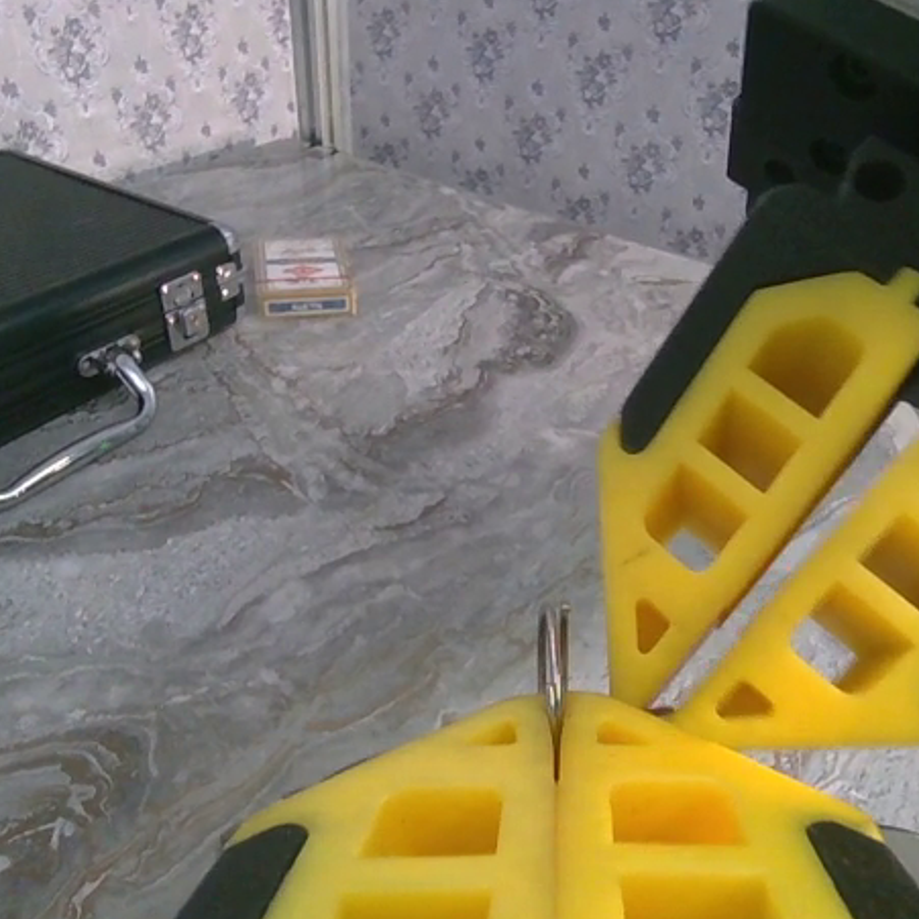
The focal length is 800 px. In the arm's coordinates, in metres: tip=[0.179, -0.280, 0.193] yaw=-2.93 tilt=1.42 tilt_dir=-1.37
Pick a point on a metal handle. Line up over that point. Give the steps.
Metal handle: pixel (49, 475)
Where the gripper would land: below the picture
Gap right in the picture ≈ -0.216 m
Gap up in the picture ≈ 0.233 m
Picture right, in the arm's axes = (cos(yaw), sin(yaw)) = (cos(-2.93), sin(-2.93)) = (-0.978, -0.210)
Picture up, in the arm's axes = (-sin(yaw), cos(yaw)) = (0.210, -0.978)
Move = gap right × picture right + gap up × picture up = -0.216 × (-0.978, -0.210) + 0.233 × (0.210, -0.978) = (0.260, -0.183) m
Target = tip + move = (0.179, -0.280) + (0.260, -0.183) = (0.439, -0.463) m
Distance to move = √(0.260² + (-0.183)²) = 0.318 m
Lined up before the move (within 0.02 m)? 0.318 ≥ 0.02, so no
